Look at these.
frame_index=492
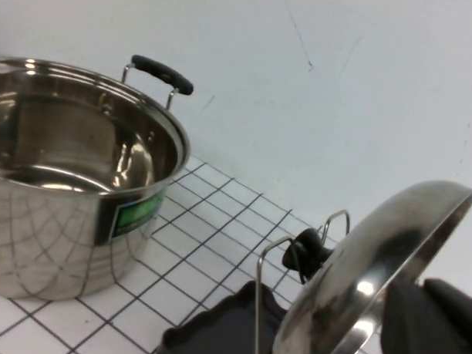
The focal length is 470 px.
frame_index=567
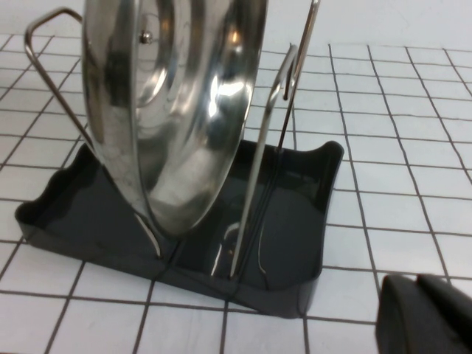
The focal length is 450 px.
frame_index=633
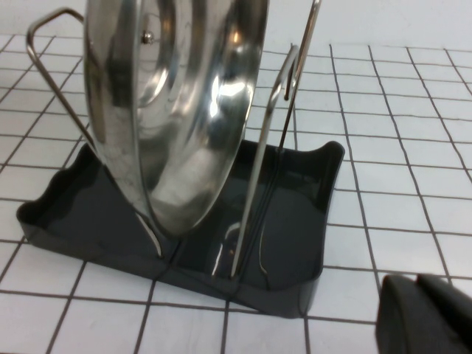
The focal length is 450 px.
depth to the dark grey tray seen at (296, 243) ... 13 inches
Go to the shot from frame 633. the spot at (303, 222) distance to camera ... 13 inches
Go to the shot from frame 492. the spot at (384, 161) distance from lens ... 23 inches
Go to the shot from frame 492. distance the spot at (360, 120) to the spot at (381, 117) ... 1 inch
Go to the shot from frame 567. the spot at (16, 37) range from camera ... 21 inches
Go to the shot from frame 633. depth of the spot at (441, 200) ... 15 inches
